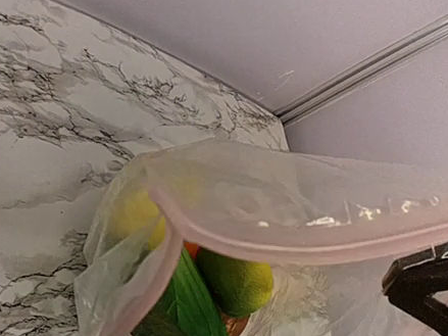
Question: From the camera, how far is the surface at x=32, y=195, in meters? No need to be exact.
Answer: 0.27 meters

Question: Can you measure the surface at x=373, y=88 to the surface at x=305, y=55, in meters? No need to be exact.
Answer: 0.17 meters

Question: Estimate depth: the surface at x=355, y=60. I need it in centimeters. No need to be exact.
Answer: 66 centimeters

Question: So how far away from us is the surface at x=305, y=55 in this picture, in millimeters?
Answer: 628 millimeters

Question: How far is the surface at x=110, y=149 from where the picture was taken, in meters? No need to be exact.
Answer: 0.36 meters

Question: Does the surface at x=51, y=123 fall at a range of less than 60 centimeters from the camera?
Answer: yes

